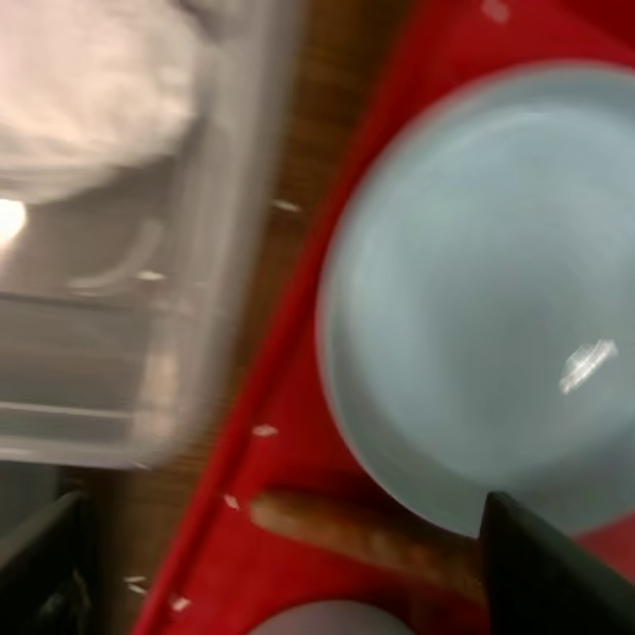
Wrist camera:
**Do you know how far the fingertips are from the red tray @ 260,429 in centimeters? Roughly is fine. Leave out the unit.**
14

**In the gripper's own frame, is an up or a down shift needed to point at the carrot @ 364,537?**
down

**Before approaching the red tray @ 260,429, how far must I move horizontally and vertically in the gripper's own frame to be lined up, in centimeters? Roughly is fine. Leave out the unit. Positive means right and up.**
[-1, -7]

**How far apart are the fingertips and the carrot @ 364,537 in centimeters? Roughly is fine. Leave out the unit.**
14

